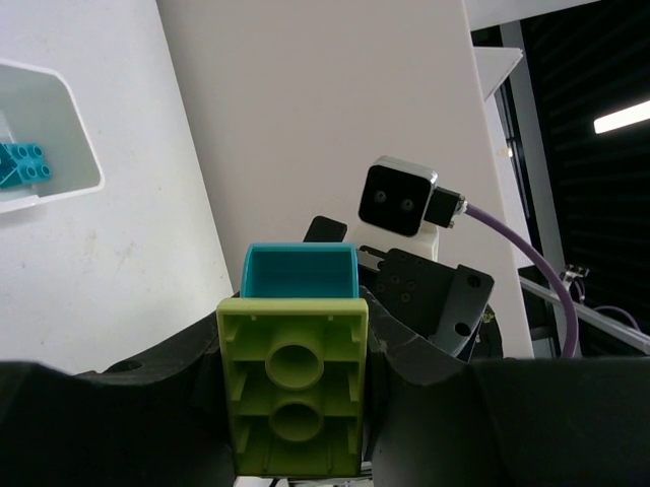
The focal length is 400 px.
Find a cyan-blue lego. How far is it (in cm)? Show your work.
Pixel: (278, 269)
Opposite edges: (244, 270), (355, 270)
Size in the image = 355 − 244 = 111 px
Actual size ≈ 3.2 cm
Depth = focal length × actual size ÷ size in the image = 400 × 3.2 ÷ 111 = 11.5 cm
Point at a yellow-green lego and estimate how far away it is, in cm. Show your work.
Pixel: (291, 352)
Opposite edges: (225, 387), (363, 387)
Size in the image = 363 − 225 = 138 px
Actual size ≈ 3.2 cm
Depth = focal length × actual size ÷ size in the image = 400 × 3.2 ÷ 138 = 9.3 cm
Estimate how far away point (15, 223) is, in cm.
31.6
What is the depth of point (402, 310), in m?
0.216
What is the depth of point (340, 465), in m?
0.099
